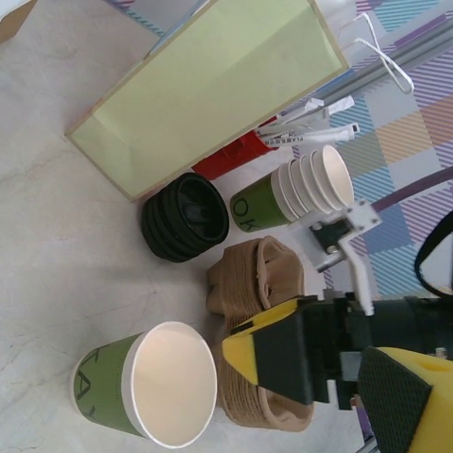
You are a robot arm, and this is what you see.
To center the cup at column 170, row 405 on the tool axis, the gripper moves 0.3 centimetres left and 19.0 centimetres down.
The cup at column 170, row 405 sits 23.5 centimetres from the gripper's fingertips.
